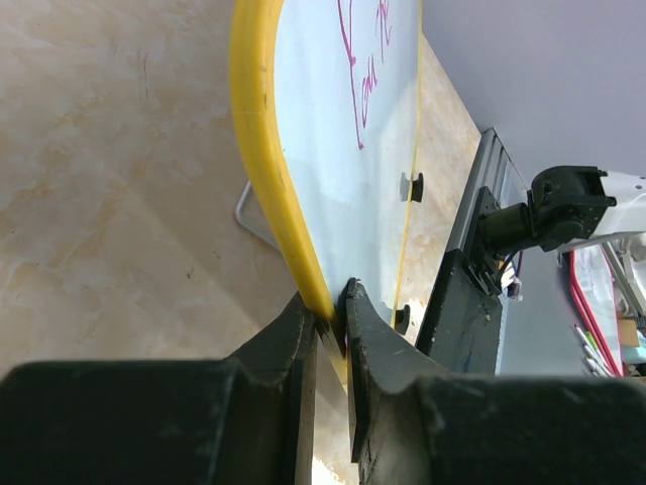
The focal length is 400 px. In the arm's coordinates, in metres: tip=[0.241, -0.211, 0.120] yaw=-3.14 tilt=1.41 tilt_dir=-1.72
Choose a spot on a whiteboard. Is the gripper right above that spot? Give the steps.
Whiteboard: pixel (346, 85)
Going straight down, the gripper lands at: (200, 341)
Error right in the image ≈ -0.037 m (as if seen from straight overhead; perspective puts the point's pixel right of the landing spot)
Error up in the image ≈ 0.044 m
Image right, in the arm's axes = (cos(yaw), sin(yaw)) = (cos(-3.14), sin(-3.14)) = (-1.000, -0.002)
Image up, in the arm's axes = (-sin(yaw), cos(yaw)) = (0.002, -1.000)
Move = error right × image right + error up × image up = -0.037 × (-1.000, -0.002) + 0.044 × (0.002, -1.000) = (0.037, -0.044) m
Goal = tip + move = (0.241, -0.211) + (0.037, -0.044) = (0.278, -0.255) m
Distance to move = √(0.037² + (-0.044)²) = 0.057 m
Lined up (within 0.02 m)? 0.057 ≥ 0.02, so no
